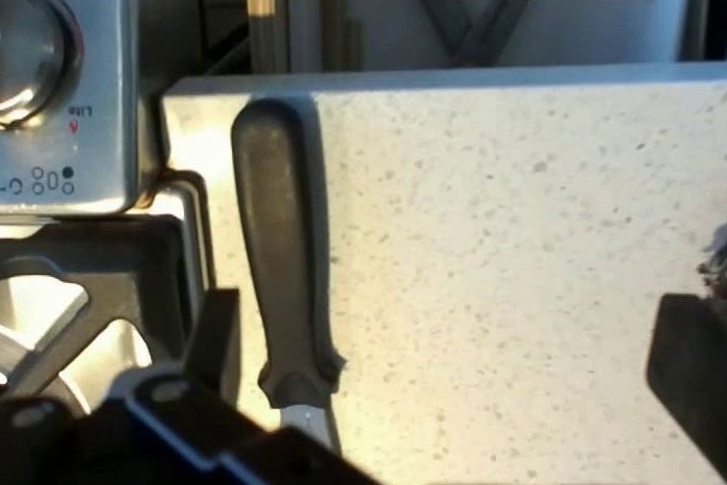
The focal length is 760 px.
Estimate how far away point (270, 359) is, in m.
0.324
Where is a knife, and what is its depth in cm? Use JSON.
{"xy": [299, 376], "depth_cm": 32.3}
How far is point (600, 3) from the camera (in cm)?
39.4
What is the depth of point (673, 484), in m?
0.342
